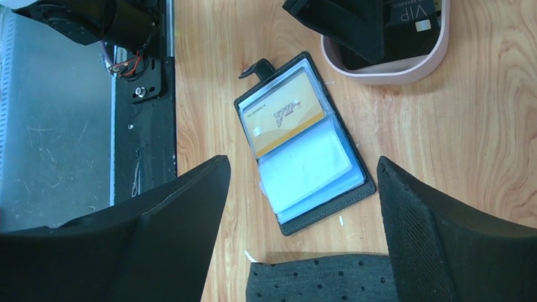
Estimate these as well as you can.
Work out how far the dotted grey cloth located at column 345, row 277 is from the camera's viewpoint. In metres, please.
It's 0.283 metres away.

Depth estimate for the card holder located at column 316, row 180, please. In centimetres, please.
28.9 centimetres.

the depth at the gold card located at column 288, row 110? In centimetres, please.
Its depth is about 32.4 centimetres.

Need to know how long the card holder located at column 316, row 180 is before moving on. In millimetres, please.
About 172 millimetres.

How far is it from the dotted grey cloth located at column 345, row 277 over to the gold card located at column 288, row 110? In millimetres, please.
That's roughly 163 millimetres.

